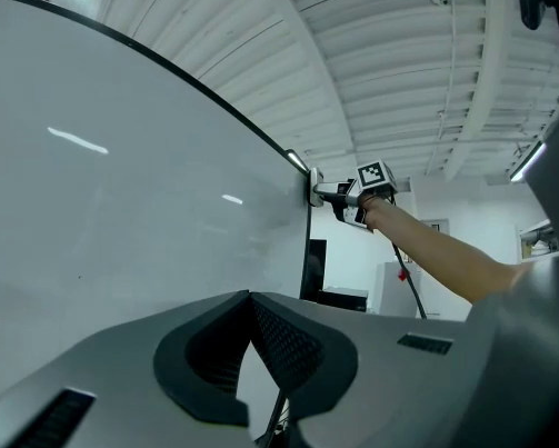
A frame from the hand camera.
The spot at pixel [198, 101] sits 9.0 inches from the camera.
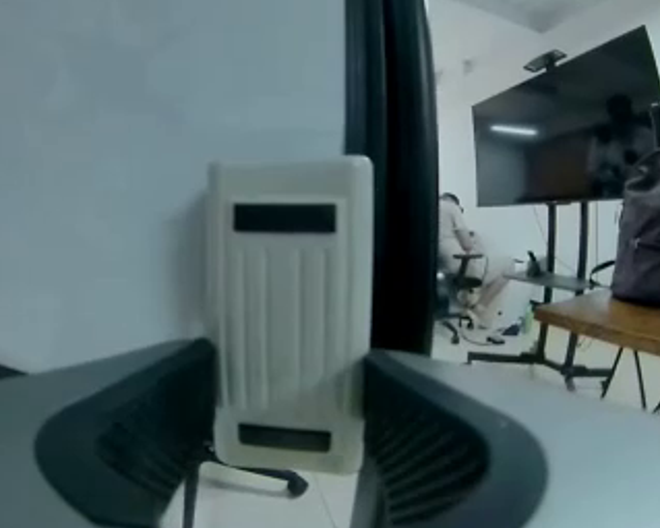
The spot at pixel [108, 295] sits 4.8 inches from the camera.
